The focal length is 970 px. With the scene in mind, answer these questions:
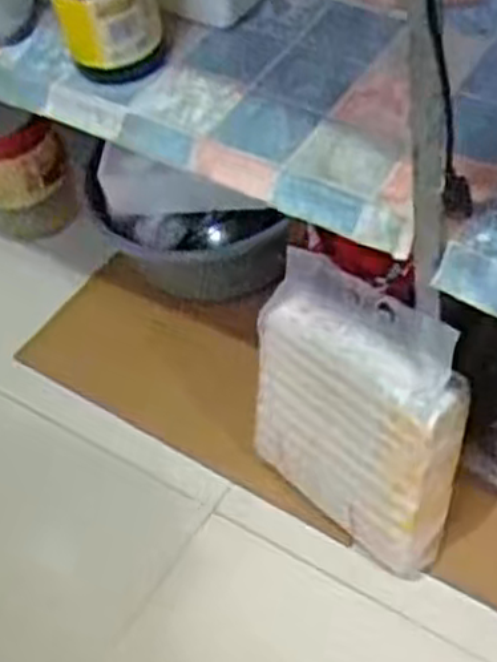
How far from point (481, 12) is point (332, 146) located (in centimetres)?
25.3

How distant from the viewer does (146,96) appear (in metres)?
1.029

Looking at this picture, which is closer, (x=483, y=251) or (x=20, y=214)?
(x=483, y=251)

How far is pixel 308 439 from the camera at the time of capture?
3.734 feet

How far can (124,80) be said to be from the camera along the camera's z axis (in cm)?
105.5

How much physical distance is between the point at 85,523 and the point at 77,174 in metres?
0.499

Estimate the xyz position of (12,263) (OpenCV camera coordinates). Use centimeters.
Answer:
(-38.8, -11.1, 164.9)

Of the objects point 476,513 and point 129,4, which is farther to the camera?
point 476,513

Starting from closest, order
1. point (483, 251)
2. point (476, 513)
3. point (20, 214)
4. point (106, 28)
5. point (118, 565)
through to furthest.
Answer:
point (483, 251) < point (106, 28) < point (476, 513) < point (118, 565) < point (20, 214)

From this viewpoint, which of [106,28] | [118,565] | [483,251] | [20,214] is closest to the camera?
[483,251]

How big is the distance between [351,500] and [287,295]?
0.820 ft

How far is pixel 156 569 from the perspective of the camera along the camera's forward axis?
1216mm

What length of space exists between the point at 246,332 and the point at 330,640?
45.2cm

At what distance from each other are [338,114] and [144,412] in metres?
0.530

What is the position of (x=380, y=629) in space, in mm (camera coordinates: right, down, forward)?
(154, 348, 1112)

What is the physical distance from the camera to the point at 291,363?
1125mm

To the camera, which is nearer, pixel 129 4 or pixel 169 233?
pixel 129 4

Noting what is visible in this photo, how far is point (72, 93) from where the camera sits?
3.557 ft

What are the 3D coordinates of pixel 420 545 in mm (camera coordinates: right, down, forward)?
(197, 247, 1093)

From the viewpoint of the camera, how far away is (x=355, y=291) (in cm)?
105.9

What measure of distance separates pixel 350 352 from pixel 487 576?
0.313 m

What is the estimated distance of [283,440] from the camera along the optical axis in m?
1.177

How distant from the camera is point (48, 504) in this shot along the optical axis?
4.279 ft
